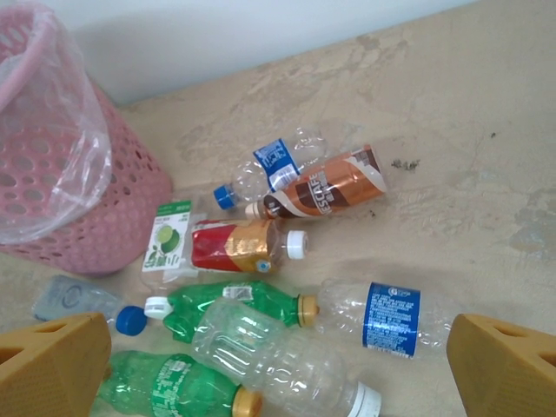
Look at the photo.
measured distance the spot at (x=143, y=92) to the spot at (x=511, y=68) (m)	0.619
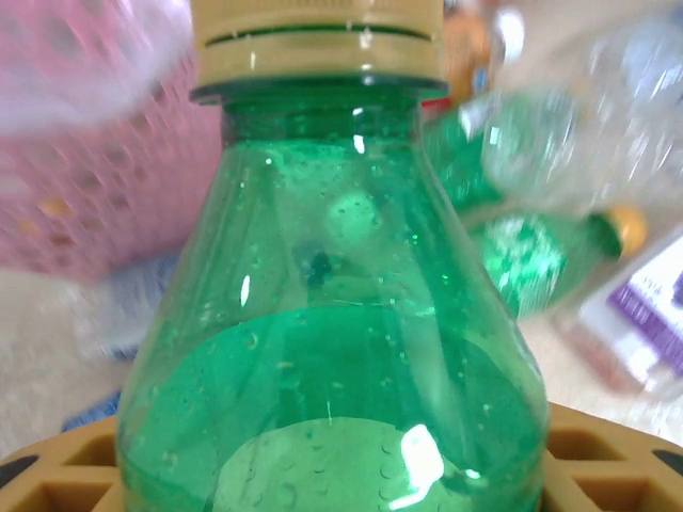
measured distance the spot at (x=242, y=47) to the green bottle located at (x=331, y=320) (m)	0.046
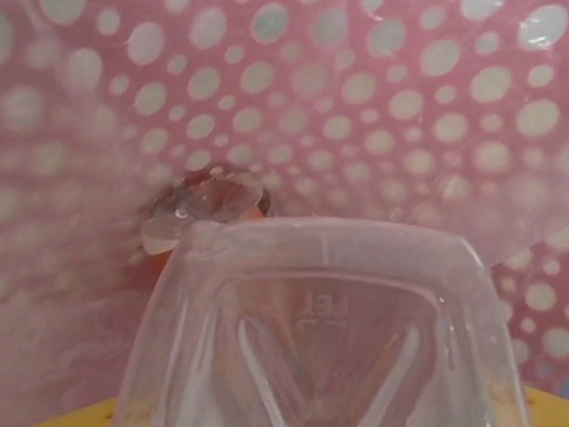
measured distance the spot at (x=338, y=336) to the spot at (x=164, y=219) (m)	0.200
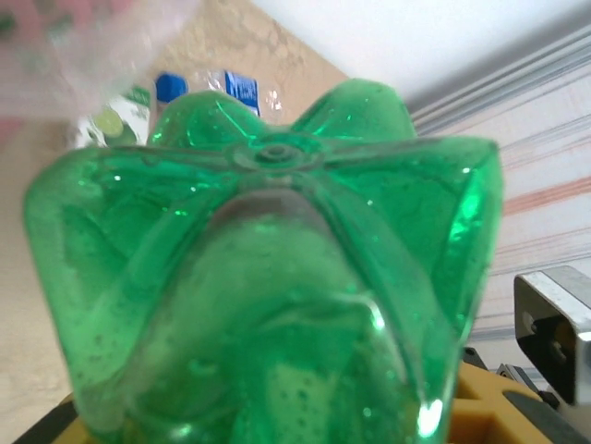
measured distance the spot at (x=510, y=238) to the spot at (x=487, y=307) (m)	0.140
